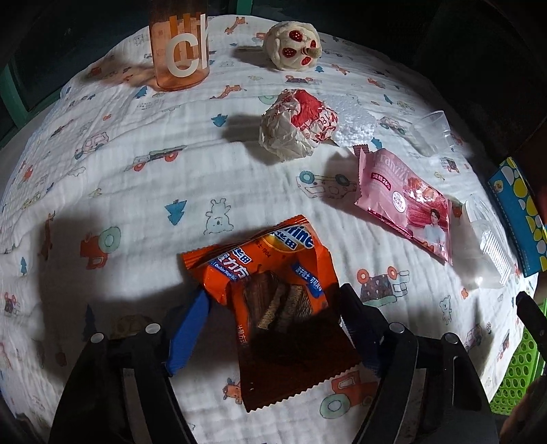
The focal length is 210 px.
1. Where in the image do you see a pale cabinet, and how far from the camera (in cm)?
Not in the image.
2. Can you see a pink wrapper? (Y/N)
Y.
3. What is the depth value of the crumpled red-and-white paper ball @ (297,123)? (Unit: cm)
13.5
